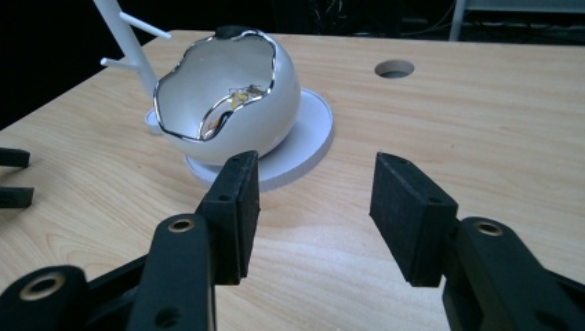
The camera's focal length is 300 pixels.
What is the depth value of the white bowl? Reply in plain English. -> 0.326 metres or so.
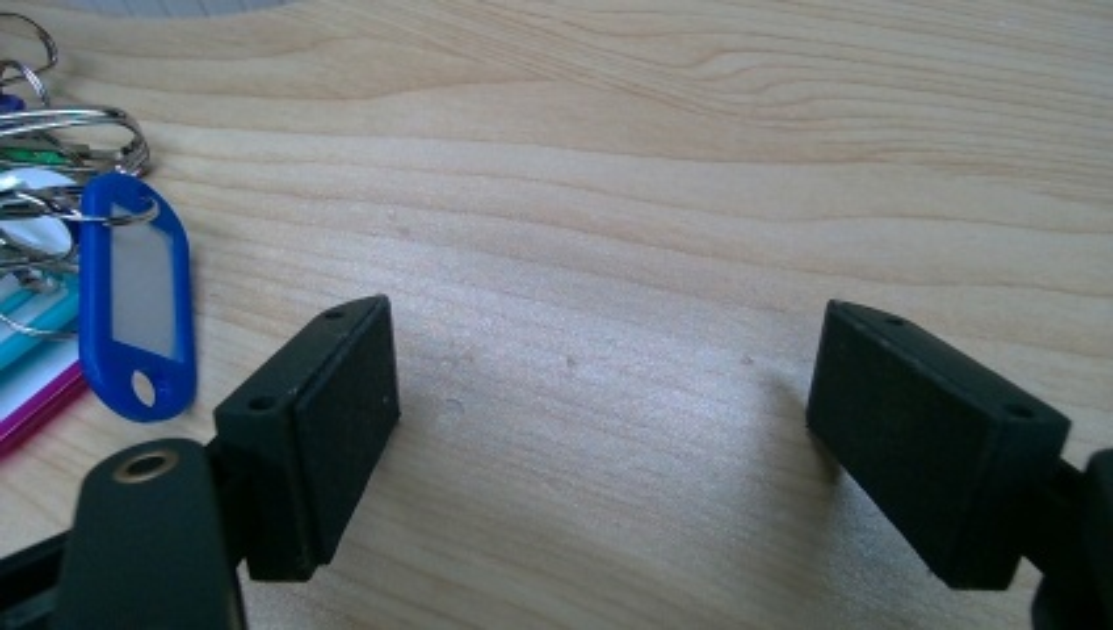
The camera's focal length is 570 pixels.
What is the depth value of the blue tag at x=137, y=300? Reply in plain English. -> 0.098 metres or so.
